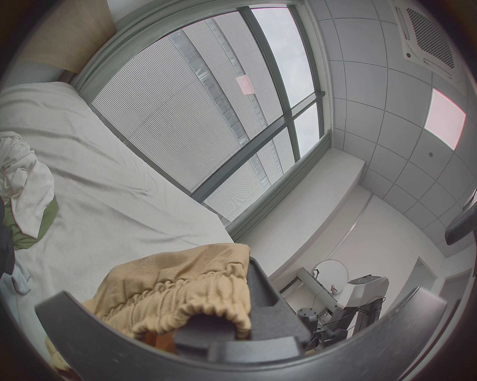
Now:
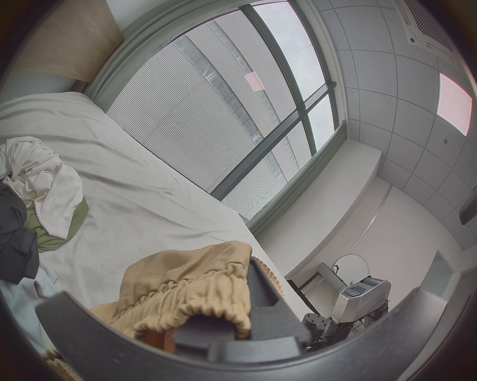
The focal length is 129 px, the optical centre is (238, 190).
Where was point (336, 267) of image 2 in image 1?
[316, 271]
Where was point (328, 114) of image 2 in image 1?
[314, 123]
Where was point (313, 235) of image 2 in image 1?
[293, 240]
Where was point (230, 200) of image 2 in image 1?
[210, 203]
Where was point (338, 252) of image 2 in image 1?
[318, 257]
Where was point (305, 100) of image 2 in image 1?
[292, 107]
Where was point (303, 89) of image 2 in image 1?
[291, 96]
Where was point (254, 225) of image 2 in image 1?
[234, 229]
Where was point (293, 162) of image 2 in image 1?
[277, 166]
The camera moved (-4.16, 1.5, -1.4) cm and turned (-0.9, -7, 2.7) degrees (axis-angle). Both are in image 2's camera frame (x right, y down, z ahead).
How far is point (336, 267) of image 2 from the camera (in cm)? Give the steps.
Same point in image 1: (316, 271)
Lens distortion: too large to triangulate
Estimated depth ≈ 171.8 cm
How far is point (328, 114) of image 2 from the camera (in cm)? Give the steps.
Same point in image 1: (314, 123)
Lens distortion: too large to triangulate
Estimated depth ≈ 173.6 cm
